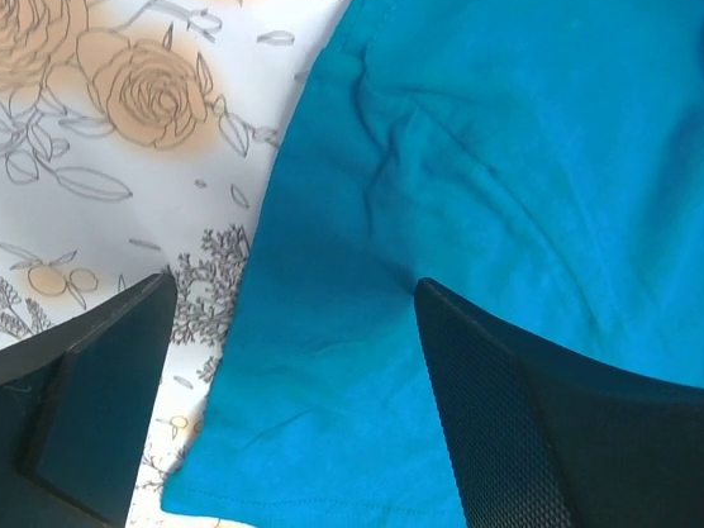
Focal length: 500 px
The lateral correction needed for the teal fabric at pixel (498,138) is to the right.
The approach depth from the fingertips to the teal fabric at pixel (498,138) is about 2.1 centimetres.
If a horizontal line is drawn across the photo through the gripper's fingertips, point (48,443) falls below it.
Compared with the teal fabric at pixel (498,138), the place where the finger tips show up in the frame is lower.
